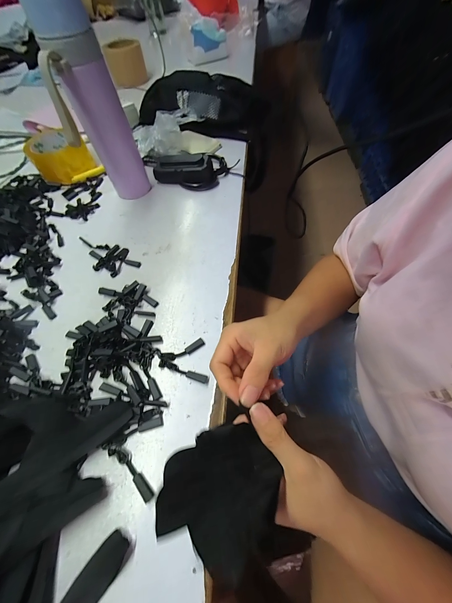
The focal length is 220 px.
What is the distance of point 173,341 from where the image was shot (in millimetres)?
274

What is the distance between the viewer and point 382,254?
0.235m

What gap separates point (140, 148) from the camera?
1.583ft

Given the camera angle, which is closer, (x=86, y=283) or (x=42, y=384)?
(x=42, y=384)

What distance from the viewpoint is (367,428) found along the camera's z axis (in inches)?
10.22

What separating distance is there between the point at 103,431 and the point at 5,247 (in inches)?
13.17

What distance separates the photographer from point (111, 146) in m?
0.356

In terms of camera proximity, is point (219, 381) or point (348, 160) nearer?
point (219, 381)

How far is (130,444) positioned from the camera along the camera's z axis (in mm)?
223

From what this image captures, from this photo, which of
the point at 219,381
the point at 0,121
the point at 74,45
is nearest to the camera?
the point at 219,381

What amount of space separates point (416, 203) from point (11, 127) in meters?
0.862

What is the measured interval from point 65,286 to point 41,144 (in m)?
0.332

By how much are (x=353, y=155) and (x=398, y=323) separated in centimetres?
209.5

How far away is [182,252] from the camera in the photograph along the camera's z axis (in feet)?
1.120

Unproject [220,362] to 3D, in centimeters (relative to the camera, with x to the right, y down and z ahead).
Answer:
(-0.5, 5.7, 20.9)

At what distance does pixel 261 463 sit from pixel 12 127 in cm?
87.7

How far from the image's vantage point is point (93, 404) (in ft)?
0.785

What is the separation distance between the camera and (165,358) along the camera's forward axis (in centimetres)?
26.0

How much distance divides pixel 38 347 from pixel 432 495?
16.42 inches

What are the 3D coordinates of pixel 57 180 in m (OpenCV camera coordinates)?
(-0.334, -0.238, 0.443)

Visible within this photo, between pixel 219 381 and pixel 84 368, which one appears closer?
pixel 219 381

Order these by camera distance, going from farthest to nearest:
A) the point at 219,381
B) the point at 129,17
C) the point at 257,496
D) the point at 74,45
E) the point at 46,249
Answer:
the point at 129,17, the point at 46,249, the point at 74,45, the point at 219,381, the point at 257,496

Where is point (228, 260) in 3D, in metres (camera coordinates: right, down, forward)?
(0.004, -0.061, 0.333)
